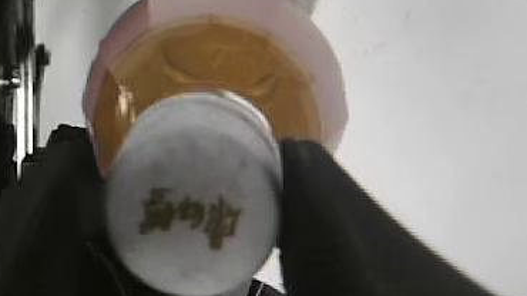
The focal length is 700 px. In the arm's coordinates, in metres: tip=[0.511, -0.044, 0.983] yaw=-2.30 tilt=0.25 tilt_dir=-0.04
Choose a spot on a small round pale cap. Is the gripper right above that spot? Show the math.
Small round pale cap: pixel (195, 191)
Where the gripper would land: (180, 196)
Error right in the picture ≈ 0.004 m
Error up in the picture ≈ 0.005 m
Picture right, in the arm's axes = (cos(yaw), sin(yaw)) = (cos(-2.30), sin(-2.30)) = (-0.666, -0.746)
Picture up, in the arm's axes = (-sin(yaw), cos(yaw)) = (0.746, -0.666)
Move = error right · picture right + error up · picture up = 0.004 · (-0.666, -0.746) + 0.005 · (0.746, -0.666) = (0.001, -0.006) m
New position = tip + move = (0.511, -0.044) + (0.001, -0.006) = (0.512, -0.050) m
Length of the move = √(0.001² + (-0.006)²) = 0.006 m
Lined up (within 0.02 m)? 0.006 < 0.02, so yes
